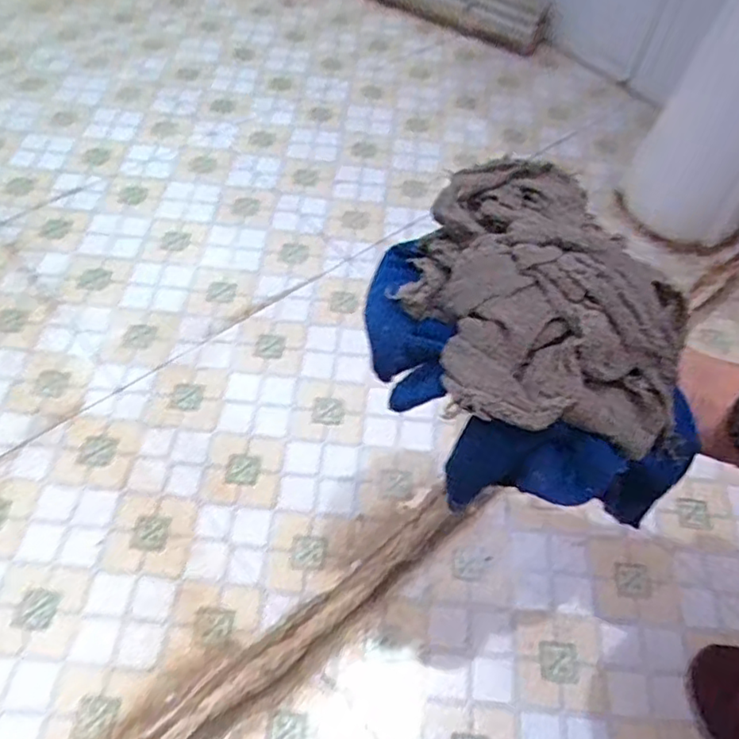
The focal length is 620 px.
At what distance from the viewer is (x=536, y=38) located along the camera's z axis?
3.184 ft

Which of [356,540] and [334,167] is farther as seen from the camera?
[334,167]

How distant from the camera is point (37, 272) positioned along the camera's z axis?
68.1 cm

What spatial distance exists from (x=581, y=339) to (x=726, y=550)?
0.402 metres

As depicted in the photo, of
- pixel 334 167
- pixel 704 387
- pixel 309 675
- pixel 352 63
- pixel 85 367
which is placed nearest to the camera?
pixel 704 387

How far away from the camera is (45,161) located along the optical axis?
78.2 cm

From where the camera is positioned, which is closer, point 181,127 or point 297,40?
point 181,127

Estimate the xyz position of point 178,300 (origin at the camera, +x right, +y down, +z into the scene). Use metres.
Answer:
(-0.208, -0.075, 0.675)

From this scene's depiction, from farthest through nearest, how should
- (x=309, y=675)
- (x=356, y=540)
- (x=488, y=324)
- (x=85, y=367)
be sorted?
(x=85, y=367) → (x=356, y=540) → (x=309, y=675) → (x=488, y=324)

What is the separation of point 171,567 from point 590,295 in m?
0.409

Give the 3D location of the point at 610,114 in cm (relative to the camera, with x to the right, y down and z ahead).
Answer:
(35.7, -37.8, 92.1)

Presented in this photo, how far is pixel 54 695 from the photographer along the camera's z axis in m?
0.460

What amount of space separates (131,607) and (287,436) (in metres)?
0.194

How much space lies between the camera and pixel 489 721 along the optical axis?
472mm

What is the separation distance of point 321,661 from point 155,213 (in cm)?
53.4

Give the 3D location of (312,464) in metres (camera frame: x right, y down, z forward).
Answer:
(-0.053, 0.088, 0.578)

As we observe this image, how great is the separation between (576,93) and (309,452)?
2.254 ft

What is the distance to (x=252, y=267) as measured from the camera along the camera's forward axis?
0.708 metres

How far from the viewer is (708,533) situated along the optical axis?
56.6 cm

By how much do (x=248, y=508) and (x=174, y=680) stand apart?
0.144 metres

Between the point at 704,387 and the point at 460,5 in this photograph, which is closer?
the point at 704,387

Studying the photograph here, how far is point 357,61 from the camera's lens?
0.949 meters

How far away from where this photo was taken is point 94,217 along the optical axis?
2.393 feet
